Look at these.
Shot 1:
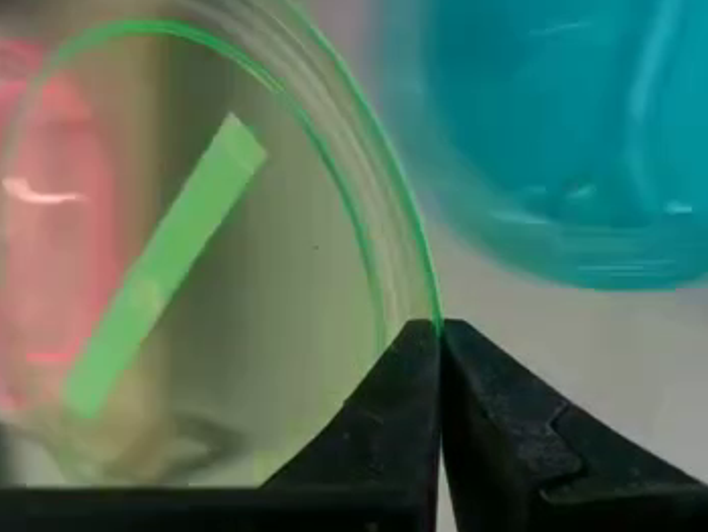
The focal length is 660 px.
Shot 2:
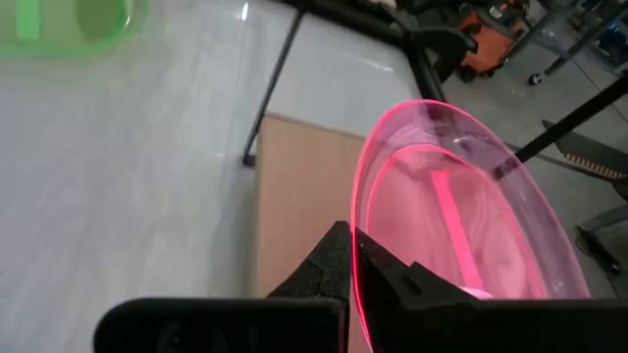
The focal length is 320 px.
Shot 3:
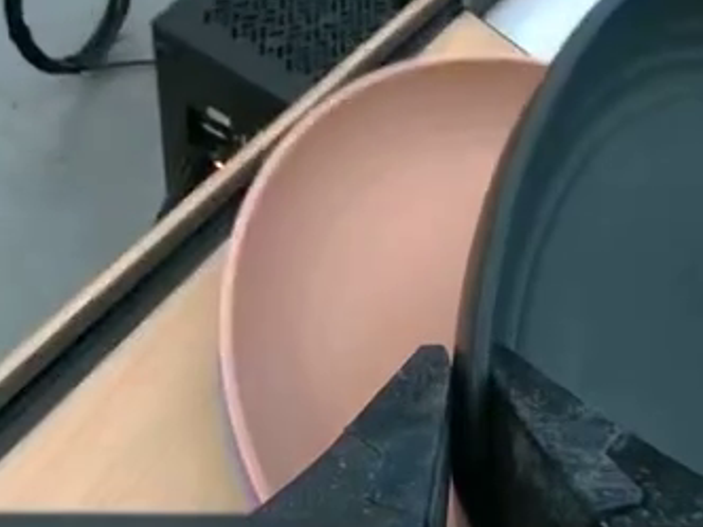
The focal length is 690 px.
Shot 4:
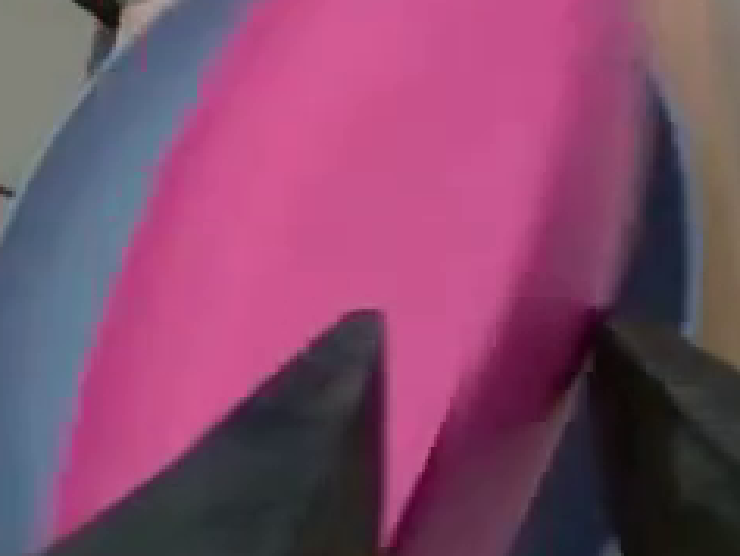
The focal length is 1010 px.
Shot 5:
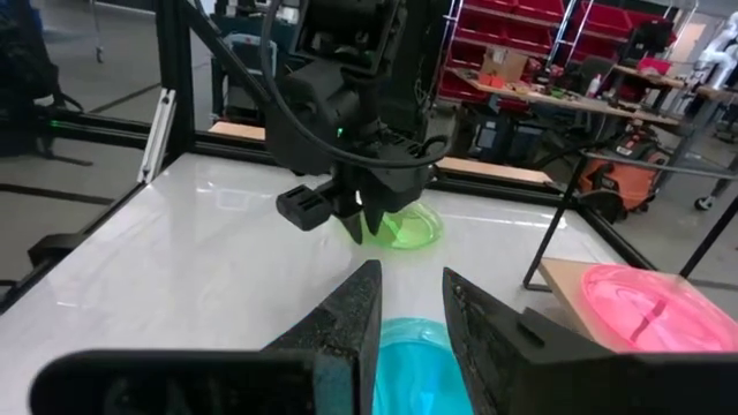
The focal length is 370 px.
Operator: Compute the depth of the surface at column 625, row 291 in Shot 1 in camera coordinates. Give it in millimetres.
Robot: approximately 195 mm
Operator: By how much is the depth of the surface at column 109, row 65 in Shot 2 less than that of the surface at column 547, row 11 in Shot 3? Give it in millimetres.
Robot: 109 mm
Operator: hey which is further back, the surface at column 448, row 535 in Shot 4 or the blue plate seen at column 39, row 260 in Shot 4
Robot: the blue plate seen at column 39, row 260 in Shot 4
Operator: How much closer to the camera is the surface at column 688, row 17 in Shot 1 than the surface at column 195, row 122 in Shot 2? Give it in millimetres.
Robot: 45 mm
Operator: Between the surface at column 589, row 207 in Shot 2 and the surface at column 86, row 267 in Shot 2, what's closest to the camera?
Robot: the surface at column 86, row 267 in Shot 2
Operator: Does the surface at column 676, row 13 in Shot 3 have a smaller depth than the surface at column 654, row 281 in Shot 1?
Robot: yes
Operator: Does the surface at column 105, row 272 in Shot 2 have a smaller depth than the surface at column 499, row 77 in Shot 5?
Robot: yes
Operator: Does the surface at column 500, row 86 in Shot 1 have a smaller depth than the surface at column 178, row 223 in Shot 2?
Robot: no
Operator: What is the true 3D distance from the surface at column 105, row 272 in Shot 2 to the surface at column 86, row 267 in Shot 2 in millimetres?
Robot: approximately 8 mm
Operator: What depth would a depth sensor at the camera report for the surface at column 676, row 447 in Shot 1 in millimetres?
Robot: approximately 191 mm
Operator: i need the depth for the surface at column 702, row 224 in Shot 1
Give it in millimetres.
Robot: approximately 179 mm
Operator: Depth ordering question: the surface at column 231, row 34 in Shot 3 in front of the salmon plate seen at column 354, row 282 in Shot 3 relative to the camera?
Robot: no
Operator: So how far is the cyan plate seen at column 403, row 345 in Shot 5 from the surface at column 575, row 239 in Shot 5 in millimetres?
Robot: approximately 394 mm
